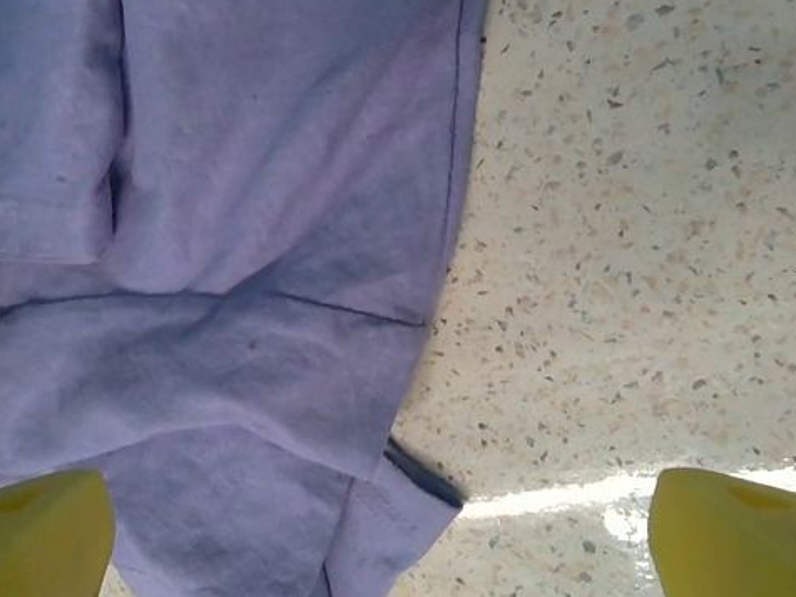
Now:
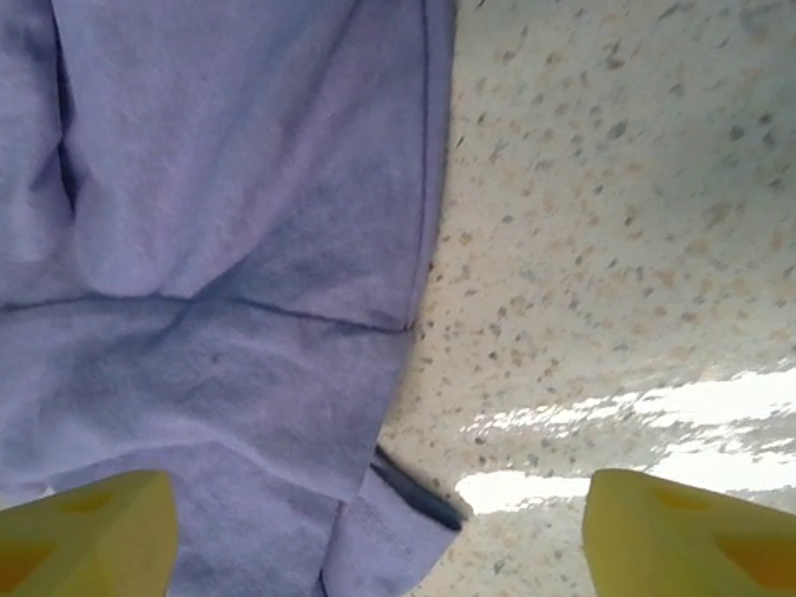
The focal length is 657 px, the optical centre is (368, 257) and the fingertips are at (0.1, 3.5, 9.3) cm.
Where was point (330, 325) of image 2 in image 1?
[360, 317]
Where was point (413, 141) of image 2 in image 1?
[441, 160]
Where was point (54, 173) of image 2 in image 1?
[107, 180]
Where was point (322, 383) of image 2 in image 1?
[350, 369]
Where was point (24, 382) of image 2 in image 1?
[44, 373]
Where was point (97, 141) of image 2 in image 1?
[152, 149]
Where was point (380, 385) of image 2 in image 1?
[399, 373]
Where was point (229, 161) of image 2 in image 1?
[276, 170]
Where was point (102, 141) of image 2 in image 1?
[157, 149]
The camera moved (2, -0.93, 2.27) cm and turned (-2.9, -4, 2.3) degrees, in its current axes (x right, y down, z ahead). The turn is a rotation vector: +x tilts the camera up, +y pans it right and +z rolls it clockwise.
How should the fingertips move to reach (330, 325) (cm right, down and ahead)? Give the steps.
In image 1: (360, 317)
Lens distortion: small
Without the rotation = (360, 317) rotated by (2.9, 4, -2.3) degrees = (408, 283)
Disparity in x = 408 − 330 = 78 px
Pixels from centre = 408 − 368 = 40 px
Depth = (focal length × move right − pixels from centre × move ahead) / disparity = (657 × 2 − 40 × 2.27) / 78 = (1314 − 90.8) / 78 = 1223.2 / 78 = 15.7 cm
Right of the camera = (x − centre x) × depth / focal length = (330 − 368) × 15.7 / 657 = -0.9 cm
Down from the camera = (y − centre y) × depth / focal length = (325 − 257) × 15.7 / 657 = 1.6 cm
From the fingertips = (right, down, depth) − fingertips = (-0.9, 1.6, 15.7) − (0.1, 3.5, 9.3) = (-1.0, -1.9, 6.4) cm
Between the fingers? no
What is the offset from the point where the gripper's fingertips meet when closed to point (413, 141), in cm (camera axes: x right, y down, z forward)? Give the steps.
In image 1: (441, 160)
Lens distortion: small
Without the rotation = (441, 160) rotated by (2.9, 4, -2.3) degrees = (484, 121)
Disparity in x = 484 − 413 = 71 px
Pixels from centre = 484 − 368 = 116 px
Depth = (focal length × move right − pixels from centre × move ahead) / disparity = (657 × 2 − 116 × 2.27) / 71 = (1314 − 263.32) / 71 = 1050.68 / 71 = 14.8 cm
Right of the camera = (x − centre x) × depth / focal length = (413 − 368) × 14.8 / 657 = 1.0 cm
Down from the camera = (y − centre y) × depth / focal length = (141 − 257) × 14.8 / 657 = -2.6 cm
From the fingertips = (right, down, depth) − fingertips = (1.0, -2.6, 14.8) − (0.1, 3.5, 9.3) = (0.9, -6.1, 5.5) cm
Between the fingers? no
